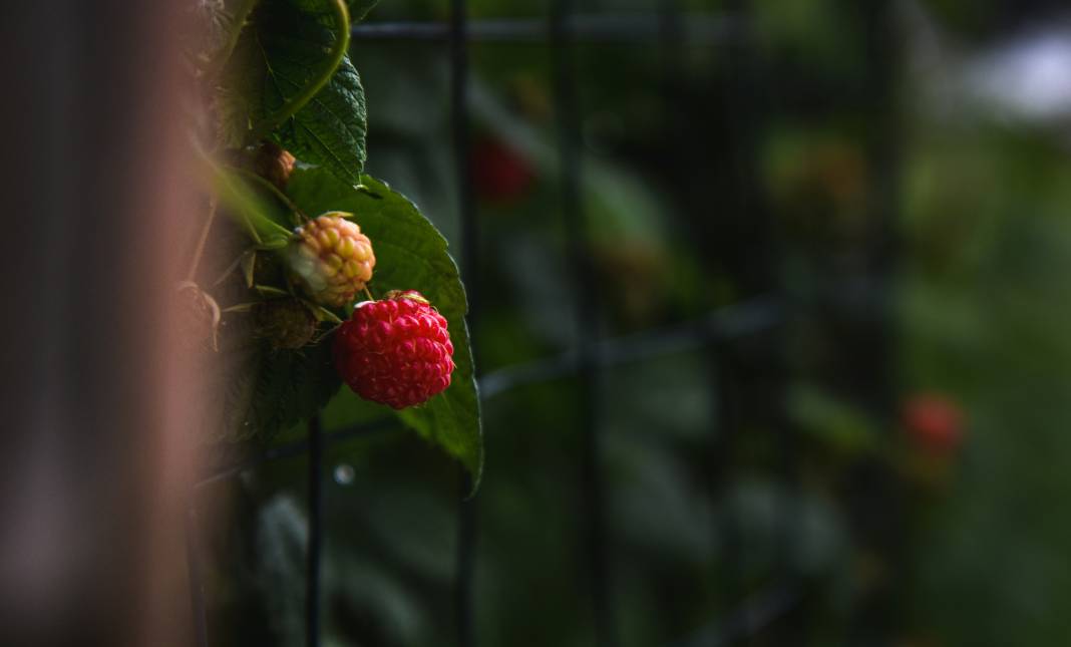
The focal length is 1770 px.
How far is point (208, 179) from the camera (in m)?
0.294
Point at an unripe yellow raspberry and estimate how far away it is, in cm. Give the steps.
Location: (331, 259)
Edges: (318, 217), (345, 304)
Span in the image = √((345 − 318)² + (304 − 217)²) = 91 px
Actual span ≈ 1.5 cm
Depth = focal length × actual span ÷ span in the image = 1770 × 1.5 ÷ 91 = 29.2 cm
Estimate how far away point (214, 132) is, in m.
0.296
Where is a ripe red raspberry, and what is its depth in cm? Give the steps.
Location: (395, 350)
Edges: (334, 343), (452, 357)
Span in the image = √((452 − 334)² + (357 − 343)²) = 119 px
Actual span ≈ 2.0 cm
Depth = focal length × actual span ÷ span in the image = 1770 × 2.0 ÷ 119 = 29.7 cm
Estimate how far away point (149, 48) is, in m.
0.276
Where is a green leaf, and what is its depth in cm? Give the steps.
Location: (422, 274)
Edges: (361, 178), (476, 483)
Span in the image = √((476 − 361)² + (483 − 178)²) = 326 px
Actual span ≈ 5.9 cm
Depth = focal length × actual span ÷ span in the image = 1770 × 5.9 ÷ 326 = 32.0 cm
